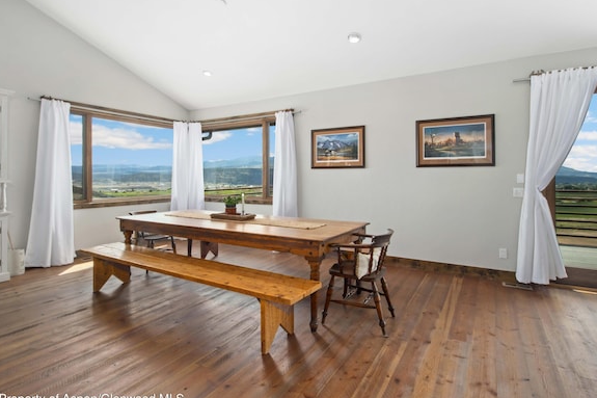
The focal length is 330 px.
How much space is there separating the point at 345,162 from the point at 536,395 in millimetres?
3644

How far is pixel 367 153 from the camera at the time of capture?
4901mm

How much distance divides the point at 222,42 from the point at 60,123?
251cm

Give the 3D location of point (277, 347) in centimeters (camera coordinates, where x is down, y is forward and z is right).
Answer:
(107, 240, -15)

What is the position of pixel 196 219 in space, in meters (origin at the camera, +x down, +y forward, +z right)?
(0.24, 3.83, -1.18)

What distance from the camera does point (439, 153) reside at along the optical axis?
14.4 feet

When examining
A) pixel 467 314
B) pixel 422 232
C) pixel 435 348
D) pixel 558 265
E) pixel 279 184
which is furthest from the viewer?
pixel 279 184

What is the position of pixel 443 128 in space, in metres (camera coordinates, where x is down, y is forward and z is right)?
(-0.91, 4.34, 1.87)

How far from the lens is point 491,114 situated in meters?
4.05

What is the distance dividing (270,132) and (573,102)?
4.17 metres

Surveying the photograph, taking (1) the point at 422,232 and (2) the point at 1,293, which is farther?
(1) the point at 422,232

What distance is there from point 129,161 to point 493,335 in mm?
5842

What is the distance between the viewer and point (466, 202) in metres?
4.23

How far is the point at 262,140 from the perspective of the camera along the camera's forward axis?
6.05 m

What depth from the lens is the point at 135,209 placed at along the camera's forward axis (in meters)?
5.85

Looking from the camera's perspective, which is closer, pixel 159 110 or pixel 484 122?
pixel 484 122

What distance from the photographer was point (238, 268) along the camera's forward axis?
2.91m

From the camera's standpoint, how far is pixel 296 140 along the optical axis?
5551mm

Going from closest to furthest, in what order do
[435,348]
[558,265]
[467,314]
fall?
[435,348], [467,314], [558,265]

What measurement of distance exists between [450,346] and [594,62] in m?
3.40

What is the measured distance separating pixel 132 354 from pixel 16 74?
4.18 metres

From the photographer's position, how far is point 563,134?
359 centimetres

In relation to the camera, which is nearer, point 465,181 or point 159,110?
point 465,181
